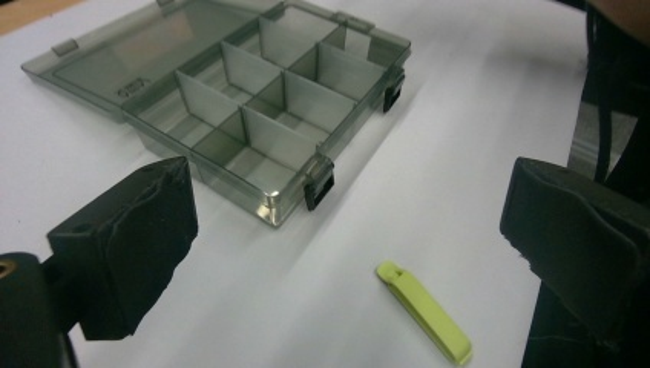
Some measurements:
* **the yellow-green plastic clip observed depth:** 19 cm
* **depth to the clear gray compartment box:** 24 cm
